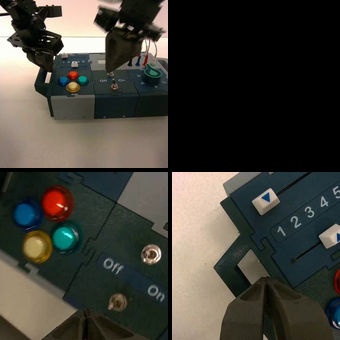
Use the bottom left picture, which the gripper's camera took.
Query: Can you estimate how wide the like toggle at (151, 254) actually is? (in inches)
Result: 0.7 inches
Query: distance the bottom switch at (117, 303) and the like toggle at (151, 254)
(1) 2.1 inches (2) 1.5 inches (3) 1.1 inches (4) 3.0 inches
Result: (1)
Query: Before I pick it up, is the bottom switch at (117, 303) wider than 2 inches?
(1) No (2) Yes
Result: (1)
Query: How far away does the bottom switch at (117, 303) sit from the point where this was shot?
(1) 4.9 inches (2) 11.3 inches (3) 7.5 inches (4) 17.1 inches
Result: (3)
